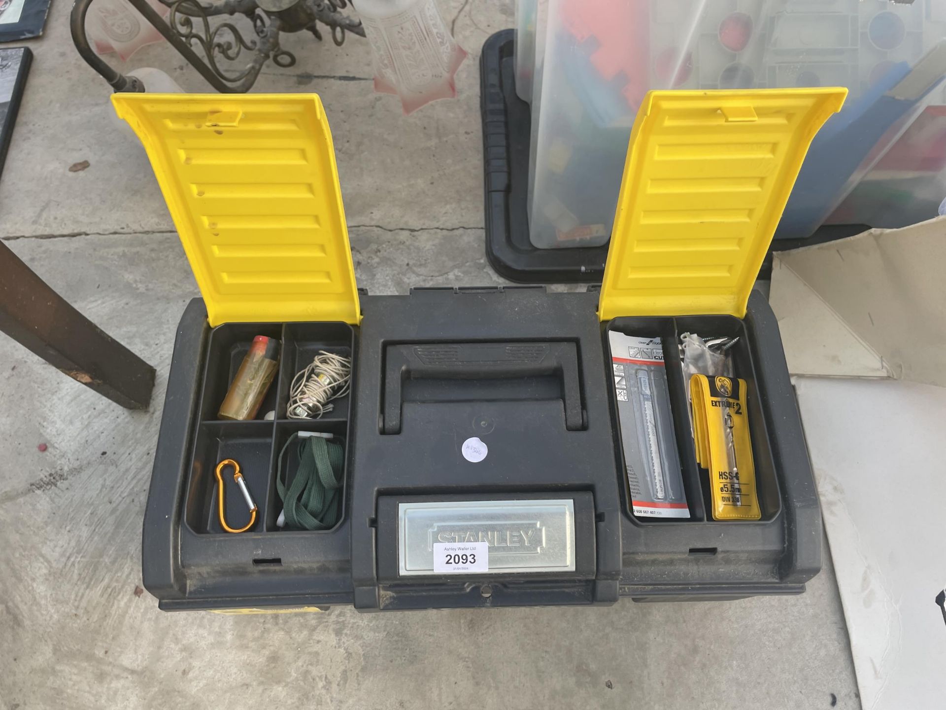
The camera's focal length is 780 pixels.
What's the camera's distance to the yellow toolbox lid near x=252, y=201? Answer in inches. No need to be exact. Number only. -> 24
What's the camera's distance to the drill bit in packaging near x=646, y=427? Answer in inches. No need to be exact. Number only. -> 27
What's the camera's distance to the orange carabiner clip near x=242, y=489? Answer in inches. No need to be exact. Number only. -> 27
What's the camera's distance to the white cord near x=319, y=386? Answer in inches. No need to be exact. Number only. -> 27
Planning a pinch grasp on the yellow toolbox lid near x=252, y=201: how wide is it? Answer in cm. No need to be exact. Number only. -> 14
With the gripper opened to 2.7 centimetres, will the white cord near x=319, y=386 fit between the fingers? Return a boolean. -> false
